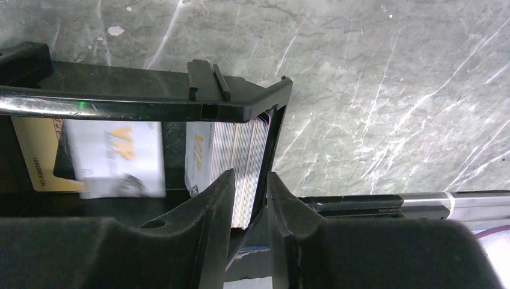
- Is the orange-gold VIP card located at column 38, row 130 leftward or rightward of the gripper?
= left
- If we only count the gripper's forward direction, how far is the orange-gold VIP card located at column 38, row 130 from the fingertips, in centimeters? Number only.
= 3.4
